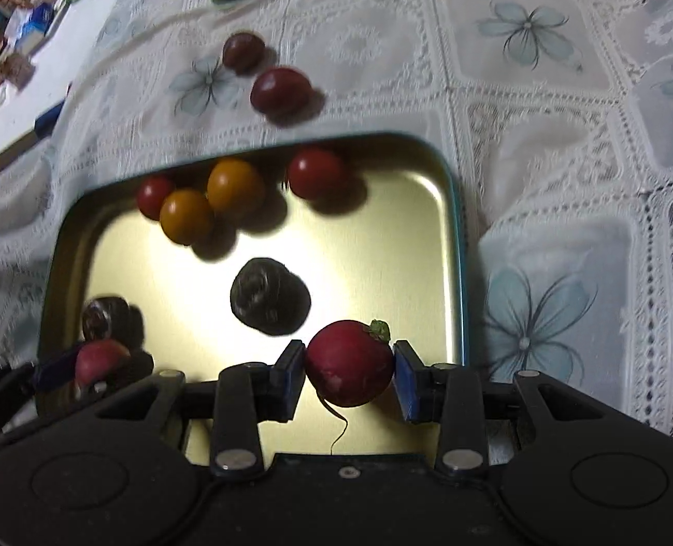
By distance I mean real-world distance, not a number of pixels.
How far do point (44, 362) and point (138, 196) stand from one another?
0.138 metres

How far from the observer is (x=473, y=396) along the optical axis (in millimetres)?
80

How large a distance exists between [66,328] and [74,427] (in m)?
0.276

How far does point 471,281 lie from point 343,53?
7.68 inches

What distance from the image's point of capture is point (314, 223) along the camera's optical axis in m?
0.237

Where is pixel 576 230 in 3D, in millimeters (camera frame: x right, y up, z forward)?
(110, 19, 153)

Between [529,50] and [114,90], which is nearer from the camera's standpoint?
[529,50]

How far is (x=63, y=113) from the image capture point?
1.131 ft

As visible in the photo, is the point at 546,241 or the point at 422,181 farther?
the point at 422,181

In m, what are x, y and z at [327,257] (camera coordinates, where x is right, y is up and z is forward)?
(-0.005, 0.009, 0.230)

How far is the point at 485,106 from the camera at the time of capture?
215 mm

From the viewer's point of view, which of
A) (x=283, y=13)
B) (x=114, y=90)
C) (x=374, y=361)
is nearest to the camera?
(x=374, y=361)

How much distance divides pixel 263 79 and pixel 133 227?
155mm

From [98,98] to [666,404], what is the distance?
504 mm

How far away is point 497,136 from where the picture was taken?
0.217 meters

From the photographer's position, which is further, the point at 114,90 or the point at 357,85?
the point at 114,90

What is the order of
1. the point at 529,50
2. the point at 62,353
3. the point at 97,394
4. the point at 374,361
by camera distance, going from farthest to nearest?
1. the point at 529,50
2. the point at 62,353
3. the point at 97,394
4. the point at 374,361

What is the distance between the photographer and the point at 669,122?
0.126m

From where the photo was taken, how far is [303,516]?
47mm

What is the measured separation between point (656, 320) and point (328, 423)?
17.1cm

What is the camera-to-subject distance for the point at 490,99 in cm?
21.6

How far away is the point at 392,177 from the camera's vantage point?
22.9cm

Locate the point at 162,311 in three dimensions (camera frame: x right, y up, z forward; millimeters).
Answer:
(-123, -28, 254)
